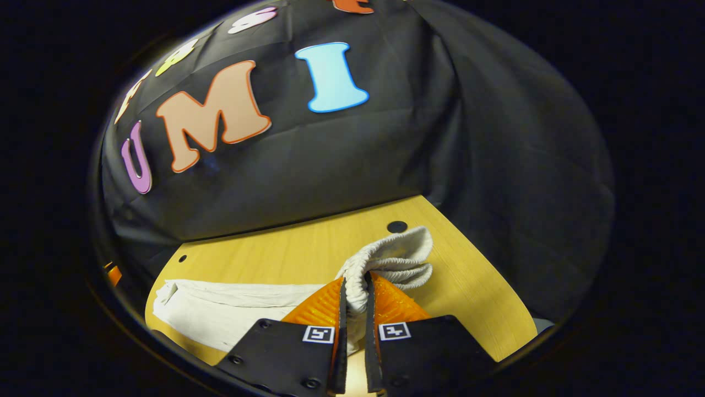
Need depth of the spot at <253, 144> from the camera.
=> 15.9 inches.
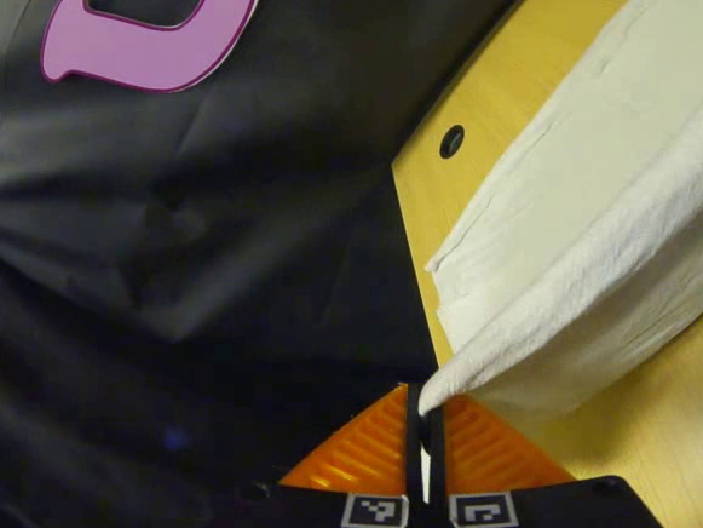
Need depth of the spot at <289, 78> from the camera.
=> 22.2 inches.
